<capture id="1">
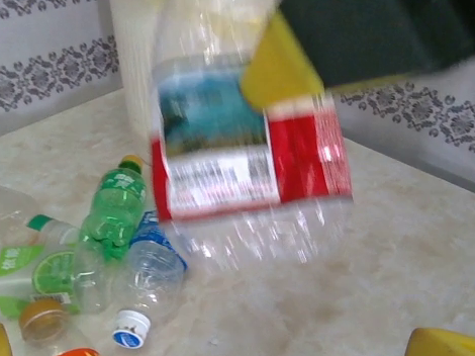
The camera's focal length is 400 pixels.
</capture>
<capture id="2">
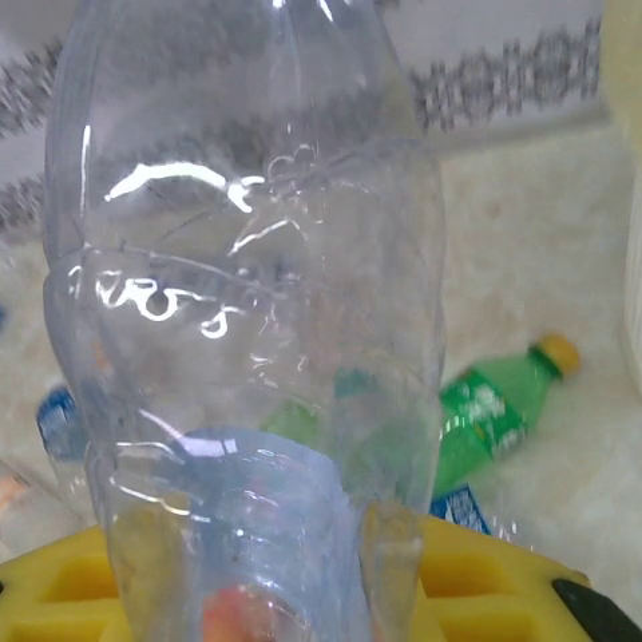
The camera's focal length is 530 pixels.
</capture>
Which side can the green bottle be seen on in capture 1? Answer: Left
